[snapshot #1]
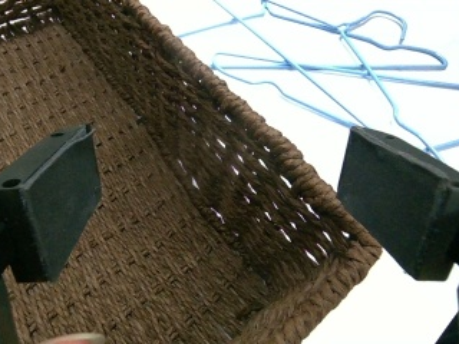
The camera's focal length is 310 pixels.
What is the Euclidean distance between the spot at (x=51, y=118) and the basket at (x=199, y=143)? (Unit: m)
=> 0.159 meters
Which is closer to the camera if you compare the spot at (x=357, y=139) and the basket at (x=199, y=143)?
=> the spot at (x=357, y=139)
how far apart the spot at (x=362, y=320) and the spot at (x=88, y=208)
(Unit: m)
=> 0.205 meters
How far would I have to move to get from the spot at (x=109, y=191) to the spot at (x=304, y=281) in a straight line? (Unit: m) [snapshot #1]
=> 0.157 meters
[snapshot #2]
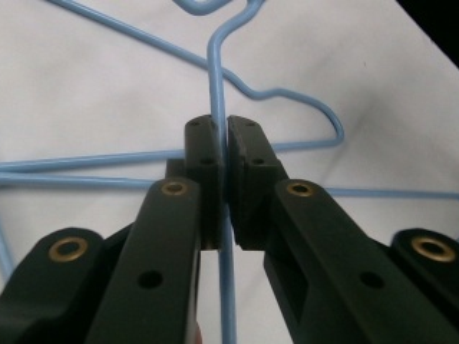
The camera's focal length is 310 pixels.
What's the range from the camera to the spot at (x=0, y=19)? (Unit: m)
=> 0.137 meters
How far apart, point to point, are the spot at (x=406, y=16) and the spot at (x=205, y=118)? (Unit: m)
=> 0.297 meters
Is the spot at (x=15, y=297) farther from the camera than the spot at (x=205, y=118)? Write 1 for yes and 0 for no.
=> 0
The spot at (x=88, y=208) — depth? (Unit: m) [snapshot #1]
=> 0.090 meters
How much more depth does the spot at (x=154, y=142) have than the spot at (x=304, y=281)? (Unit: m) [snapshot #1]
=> 0.108 meters
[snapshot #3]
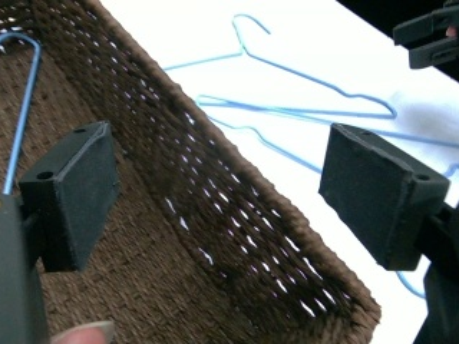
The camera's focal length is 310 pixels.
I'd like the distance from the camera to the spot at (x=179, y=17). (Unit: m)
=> 0.429 meters
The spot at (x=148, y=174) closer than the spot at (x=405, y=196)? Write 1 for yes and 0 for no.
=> 0
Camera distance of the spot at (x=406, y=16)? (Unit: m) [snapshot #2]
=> 0.316 meters
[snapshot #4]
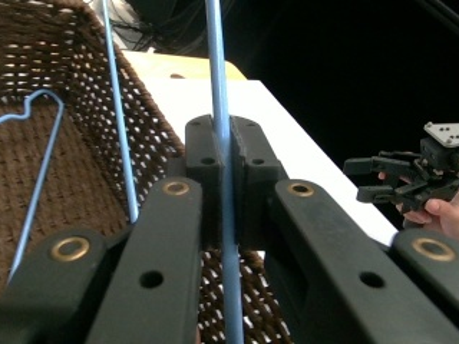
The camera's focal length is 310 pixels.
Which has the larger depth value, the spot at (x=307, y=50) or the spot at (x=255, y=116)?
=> the spot at (x=307, y=50)
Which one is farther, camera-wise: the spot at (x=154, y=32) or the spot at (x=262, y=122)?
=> the spot at (x=154, y=32)
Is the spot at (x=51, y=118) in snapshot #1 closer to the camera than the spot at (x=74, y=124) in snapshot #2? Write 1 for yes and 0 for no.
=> 0
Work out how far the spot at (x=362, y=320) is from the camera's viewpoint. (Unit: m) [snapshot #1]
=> 0.219 meters
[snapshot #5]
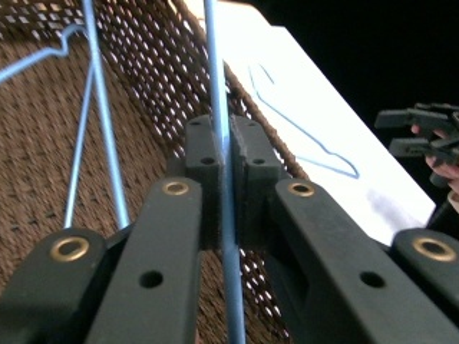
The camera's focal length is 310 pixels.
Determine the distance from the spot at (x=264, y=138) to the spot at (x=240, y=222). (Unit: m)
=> 0.029 meters
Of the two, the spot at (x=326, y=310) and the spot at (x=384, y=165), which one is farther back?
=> the spot at (x=384, y=165)
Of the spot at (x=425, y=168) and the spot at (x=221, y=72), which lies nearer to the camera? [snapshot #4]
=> the spot at (x=221, y=72)
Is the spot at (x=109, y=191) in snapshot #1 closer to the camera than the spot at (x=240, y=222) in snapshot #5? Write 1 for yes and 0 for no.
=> 0
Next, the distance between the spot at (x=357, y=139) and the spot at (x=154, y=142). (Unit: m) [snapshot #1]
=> 0.199 meters
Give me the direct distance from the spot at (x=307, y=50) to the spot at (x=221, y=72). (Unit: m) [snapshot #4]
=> 1.485 meters
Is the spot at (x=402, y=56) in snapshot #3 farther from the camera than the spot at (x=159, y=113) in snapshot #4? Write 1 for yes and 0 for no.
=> 1
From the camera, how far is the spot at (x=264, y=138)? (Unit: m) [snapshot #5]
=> 0.102 meters
